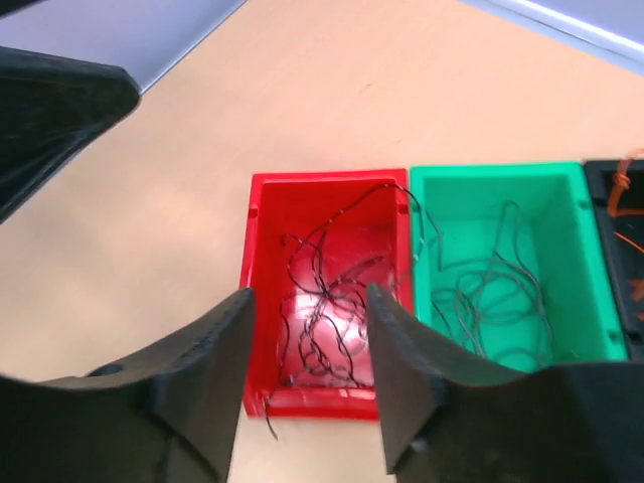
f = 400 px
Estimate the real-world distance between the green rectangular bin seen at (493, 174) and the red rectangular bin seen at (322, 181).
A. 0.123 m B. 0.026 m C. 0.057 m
A. 0.123 m
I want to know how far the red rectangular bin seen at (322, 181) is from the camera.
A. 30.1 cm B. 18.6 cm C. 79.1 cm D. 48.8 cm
A. 30.1 cm
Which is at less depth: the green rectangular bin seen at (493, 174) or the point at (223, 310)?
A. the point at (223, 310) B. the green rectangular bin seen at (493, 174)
A. the point at (223, 310)
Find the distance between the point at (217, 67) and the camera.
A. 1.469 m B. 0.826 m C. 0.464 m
C. 0.464 m
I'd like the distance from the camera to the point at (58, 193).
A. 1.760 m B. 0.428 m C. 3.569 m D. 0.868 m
B. 0.428 m
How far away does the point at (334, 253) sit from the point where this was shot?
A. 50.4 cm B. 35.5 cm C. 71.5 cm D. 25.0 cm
B. 35.5 cm
